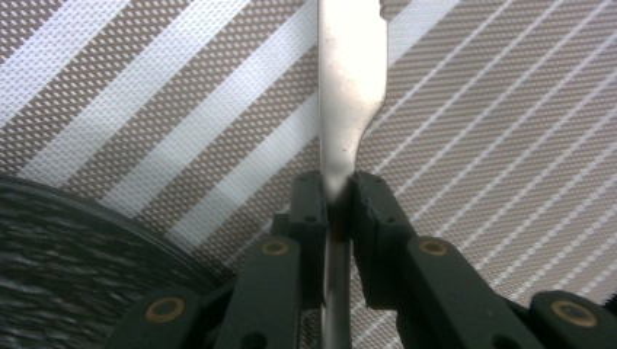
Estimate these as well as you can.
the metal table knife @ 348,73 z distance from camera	0.08 metres.
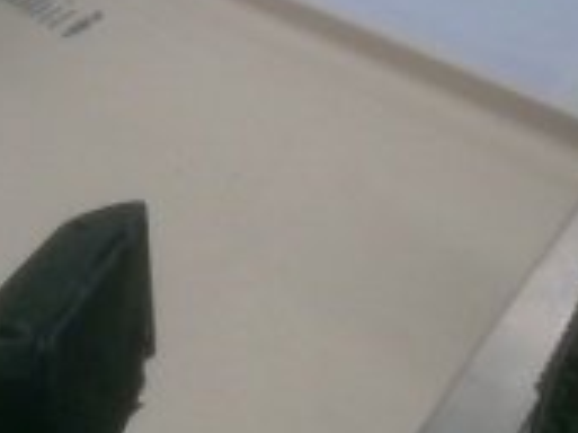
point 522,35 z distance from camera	0.26 metres.
